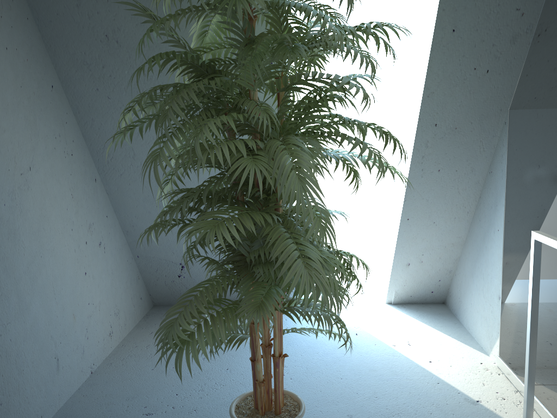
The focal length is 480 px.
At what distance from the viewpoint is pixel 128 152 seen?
8.79 ft

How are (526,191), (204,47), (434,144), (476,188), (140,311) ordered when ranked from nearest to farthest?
(204,47) < (526,191) < (434,144) < (476,188) < (140,311)

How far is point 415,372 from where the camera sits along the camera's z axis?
8.46 feet

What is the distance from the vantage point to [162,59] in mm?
1557

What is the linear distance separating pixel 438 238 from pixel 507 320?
754 mm

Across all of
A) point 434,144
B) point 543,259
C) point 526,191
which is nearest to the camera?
point 543,259

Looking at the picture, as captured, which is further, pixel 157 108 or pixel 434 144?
pixel 434 144

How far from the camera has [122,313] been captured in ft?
10.2

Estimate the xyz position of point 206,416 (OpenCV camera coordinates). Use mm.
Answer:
(-331, 953, 2215)

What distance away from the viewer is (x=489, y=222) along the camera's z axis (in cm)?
269

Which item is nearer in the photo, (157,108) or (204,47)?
(204,47)

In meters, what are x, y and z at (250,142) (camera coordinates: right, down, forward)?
(-0.08, -0.19, 1.36)

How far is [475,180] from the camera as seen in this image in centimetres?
276

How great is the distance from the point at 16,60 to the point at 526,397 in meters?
2.54

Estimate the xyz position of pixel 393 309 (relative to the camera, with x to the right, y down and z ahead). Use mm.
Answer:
(834, 735, 3512)

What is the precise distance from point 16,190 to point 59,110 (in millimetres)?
543

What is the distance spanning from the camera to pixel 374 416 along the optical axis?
2176 mm

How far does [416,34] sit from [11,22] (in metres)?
1.88

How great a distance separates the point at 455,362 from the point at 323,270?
1732 mm

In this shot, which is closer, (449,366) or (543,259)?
(543,259)

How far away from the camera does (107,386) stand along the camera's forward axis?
2520 millimetres

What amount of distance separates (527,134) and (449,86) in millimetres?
422

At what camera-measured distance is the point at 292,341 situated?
9.88ft
